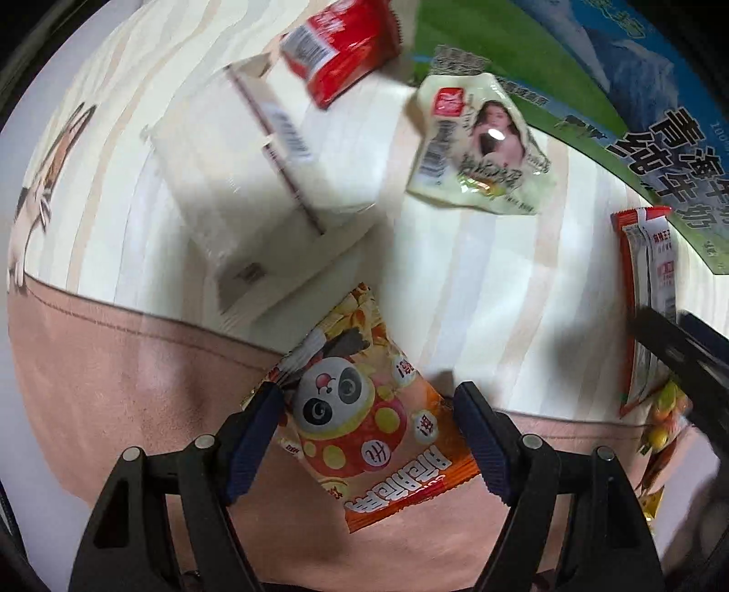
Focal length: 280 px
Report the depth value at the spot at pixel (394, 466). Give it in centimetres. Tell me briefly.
9.4 cm.
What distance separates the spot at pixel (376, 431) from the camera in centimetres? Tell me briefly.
It's 9.5 cm away.
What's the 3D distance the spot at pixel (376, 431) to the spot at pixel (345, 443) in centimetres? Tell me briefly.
Approximately 1.3 cm.
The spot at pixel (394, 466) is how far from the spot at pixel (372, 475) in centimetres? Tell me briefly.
I get 0.9 cm.
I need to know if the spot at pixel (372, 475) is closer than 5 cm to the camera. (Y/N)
N
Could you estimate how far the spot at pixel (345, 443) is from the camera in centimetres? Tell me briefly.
Roughly 9.5 cm.
